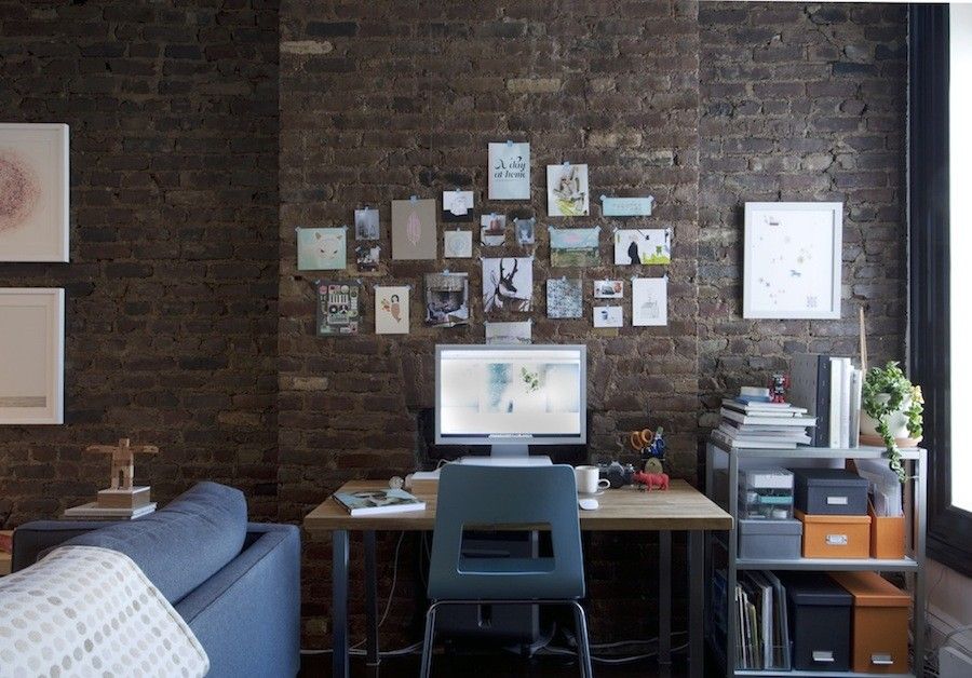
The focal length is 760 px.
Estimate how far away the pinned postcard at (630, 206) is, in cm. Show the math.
Endpoints: (601, 206), (653, 206)
Physical span: about 20.3 cm
Span in pixels = 653 - 601 = 52 px
Depth = focal length * physical span / span in pixels = 760 * 20.3 / 52 = 296.7 cm
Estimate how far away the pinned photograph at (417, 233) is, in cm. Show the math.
Endpoints: (415, 198), (415, 260)
Physical span: about 24.5 cm
Span in pixels = 260 - 198 = 62 px
Depth = focal length * physical span / span in pixels = 760 * 24.5 / 62 = 300.3 cm
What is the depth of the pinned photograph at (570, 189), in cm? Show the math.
Endpoints: (567, 162), (567, 217)
Physical span: about 21.4 cm
Span in pixels = 217 - 162 = 55 px
Depth = focal length * physical span / span in pixels = 760 * 21.4 / 55 = 295.7 cm
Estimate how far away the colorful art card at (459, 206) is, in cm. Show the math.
Endpoints: (441, 204), (474, 204)
Physical span: about 12.8 cm
Span in pixels = 474 - 441 = 33 px
Depth = focal length * physical span / span in pixels = 760 * 12.8 / 33 = 294.8 cm
